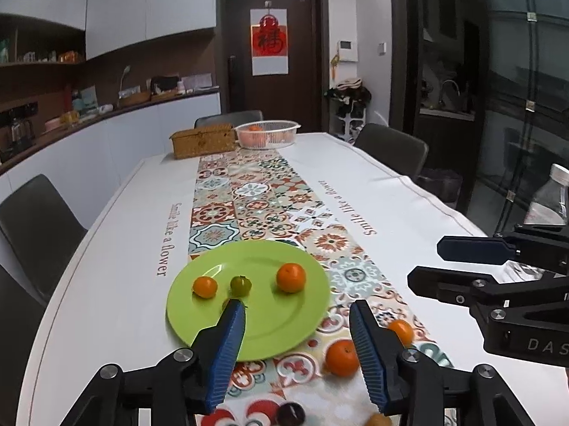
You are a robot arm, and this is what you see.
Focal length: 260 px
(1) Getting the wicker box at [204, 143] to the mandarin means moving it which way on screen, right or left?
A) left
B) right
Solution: B
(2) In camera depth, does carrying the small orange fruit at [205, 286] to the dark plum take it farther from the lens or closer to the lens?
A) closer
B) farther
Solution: A
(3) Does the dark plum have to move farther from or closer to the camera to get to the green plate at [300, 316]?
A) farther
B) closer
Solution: A
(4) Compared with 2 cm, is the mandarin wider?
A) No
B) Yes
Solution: B
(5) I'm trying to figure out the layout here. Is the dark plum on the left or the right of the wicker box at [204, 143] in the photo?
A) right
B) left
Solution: A
